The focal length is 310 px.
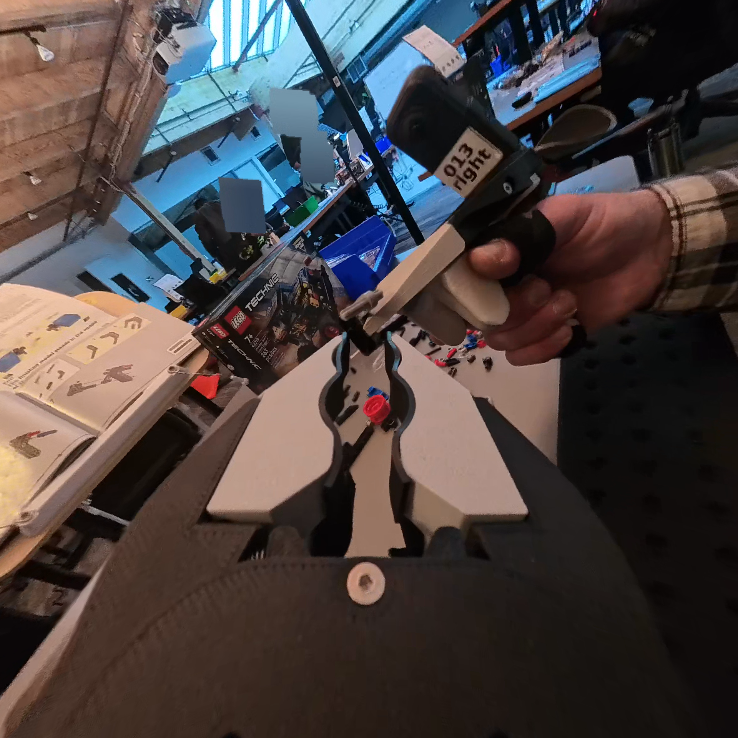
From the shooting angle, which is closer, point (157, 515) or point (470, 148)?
point (157, 515)

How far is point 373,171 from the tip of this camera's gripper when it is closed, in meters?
3.881

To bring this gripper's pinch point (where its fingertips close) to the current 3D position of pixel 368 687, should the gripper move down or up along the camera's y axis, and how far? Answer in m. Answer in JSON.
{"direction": "down", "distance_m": 0.056}

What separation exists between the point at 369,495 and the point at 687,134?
2399 mm

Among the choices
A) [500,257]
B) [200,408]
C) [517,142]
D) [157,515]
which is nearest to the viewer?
[157,515]

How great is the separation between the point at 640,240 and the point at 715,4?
184.5cm

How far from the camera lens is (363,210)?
125.90 inches

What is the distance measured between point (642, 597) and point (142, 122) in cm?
641.2

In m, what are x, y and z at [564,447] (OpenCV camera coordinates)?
(0.138, 0.055, 0.217)

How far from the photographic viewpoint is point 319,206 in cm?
290.4

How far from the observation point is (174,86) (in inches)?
155.41

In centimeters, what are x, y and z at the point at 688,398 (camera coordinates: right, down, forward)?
(19.9, 1.8, 19.3)

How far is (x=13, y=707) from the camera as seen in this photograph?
0.402 metres

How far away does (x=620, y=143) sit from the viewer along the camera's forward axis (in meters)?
0.414

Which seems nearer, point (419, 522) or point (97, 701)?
point (97, 701)

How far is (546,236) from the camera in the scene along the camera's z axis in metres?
0.152

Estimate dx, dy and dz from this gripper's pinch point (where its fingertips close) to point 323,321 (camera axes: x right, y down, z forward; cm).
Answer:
(-8.0, -6.9, 39.3)

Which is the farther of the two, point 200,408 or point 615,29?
point 200,408

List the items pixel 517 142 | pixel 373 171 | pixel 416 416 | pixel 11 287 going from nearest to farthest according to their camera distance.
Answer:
pixel 416 416
pixel 517 142
pixel 11 287
pixel 373 171

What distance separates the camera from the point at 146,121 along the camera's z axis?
14.228 ft

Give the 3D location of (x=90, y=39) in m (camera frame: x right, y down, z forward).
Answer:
(-3.050, -3.614, 3.391)

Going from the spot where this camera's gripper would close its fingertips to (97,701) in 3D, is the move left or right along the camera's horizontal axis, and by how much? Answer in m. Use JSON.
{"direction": "left", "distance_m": 0.034}

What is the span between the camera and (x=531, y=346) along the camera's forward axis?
7.86 inches

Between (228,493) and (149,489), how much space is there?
5.128ft

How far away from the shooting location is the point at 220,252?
278.1 centimetres

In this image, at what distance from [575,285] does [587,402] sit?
9.1cm

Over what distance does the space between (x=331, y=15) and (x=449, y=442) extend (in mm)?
7046
